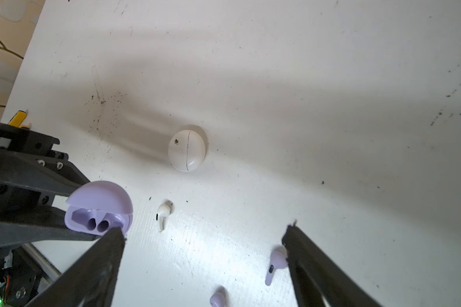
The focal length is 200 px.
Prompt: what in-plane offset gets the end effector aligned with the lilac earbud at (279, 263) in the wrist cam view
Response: Depth aside, aligning with the lilac earbud at (279, 263) needs a move of 7.7 cm right and 11.4 cm down.

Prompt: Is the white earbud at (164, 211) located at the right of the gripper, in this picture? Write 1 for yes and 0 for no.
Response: 0

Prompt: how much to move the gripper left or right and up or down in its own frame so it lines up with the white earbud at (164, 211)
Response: The alignment correction needed for the white earbud at (164, 211) in the gripper's own frame is 4.7 cm left and 11.3 cm down.

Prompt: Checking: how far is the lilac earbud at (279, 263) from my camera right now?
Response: From where the picture was taken, the lilac earbud at (279, 263) is about 19.5 cm away.

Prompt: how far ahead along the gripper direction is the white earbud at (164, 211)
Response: The forward offset of the white earbud at (164, 211) from the gripper's fingertips along the approach axis is 11.5 cm.

